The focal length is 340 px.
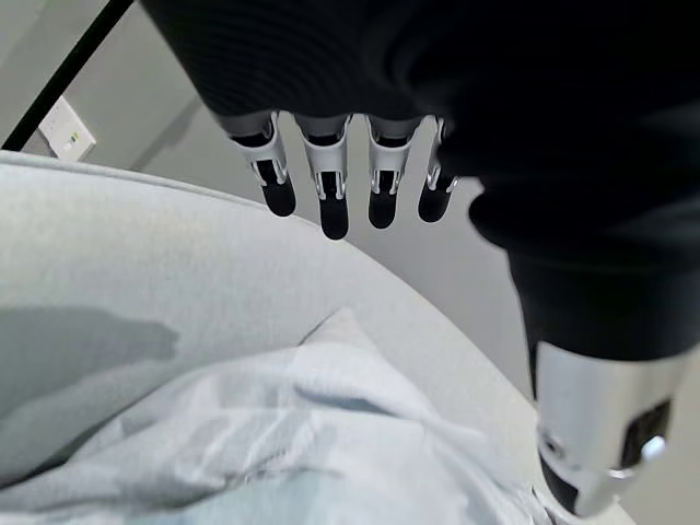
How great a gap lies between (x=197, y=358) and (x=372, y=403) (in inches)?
5.43

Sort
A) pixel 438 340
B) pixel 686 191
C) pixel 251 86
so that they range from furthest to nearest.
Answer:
pixel 438 340 → pixel 251 86 → pixel 686 191

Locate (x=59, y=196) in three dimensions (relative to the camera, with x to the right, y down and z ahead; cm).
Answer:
(-16.1, -4.6, 18.5)

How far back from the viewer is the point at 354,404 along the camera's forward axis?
0.21m

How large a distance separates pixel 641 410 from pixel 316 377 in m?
0.17

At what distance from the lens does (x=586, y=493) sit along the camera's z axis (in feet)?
0.26

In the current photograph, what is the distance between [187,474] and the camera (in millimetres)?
171

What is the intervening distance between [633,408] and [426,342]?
11.31 inches

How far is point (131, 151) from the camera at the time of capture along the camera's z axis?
2.032 feet

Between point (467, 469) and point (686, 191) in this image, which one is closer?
point (686, 191)

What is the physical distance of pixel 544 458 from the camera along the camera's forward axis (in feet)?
0.28

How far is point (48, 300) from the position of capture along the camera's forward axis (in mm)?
185

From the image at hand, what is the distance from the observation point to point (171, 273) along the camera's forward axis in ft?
0.76

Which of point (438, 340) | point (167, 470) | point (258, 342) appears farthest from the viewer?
point (438, 340)

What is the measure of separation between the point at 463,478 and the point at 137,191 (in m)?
0.27

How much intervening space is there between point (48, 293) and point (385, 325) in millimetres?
246

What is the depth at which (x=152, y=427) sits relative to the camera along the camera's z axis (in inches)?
7.57

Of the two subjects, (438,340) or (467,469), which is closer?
(467,469)

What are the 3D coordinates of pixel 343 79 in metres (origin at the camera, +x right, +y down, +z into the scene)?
(-0.003, -0.038, 0.065)

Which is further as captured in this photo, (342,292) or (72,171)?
(342,292)

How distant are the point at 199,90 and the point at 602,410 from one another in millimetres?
109

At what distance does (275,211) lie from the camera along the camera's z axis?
17.4 cm

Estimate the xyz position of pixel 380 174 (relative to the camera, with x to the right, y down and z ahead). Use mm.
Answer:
(11, -52, 166)
